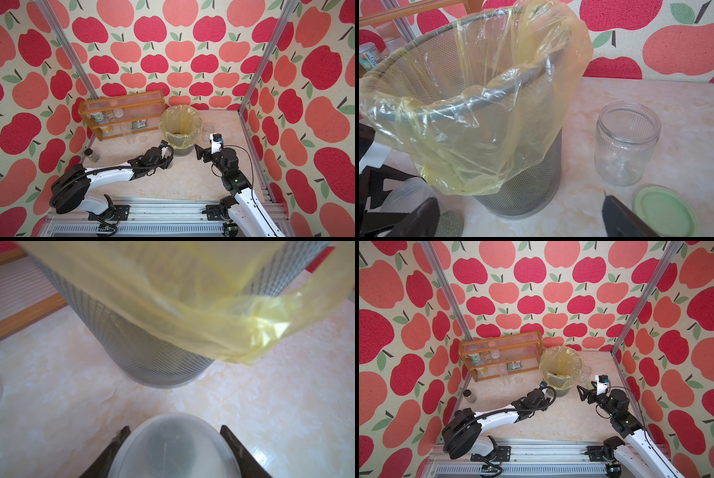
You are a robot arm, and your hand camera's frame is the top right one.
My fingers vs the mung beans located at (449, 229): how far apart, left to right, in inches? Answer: Left 5in.
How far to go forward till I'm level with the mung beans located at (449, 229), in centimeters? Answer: About 11cm.
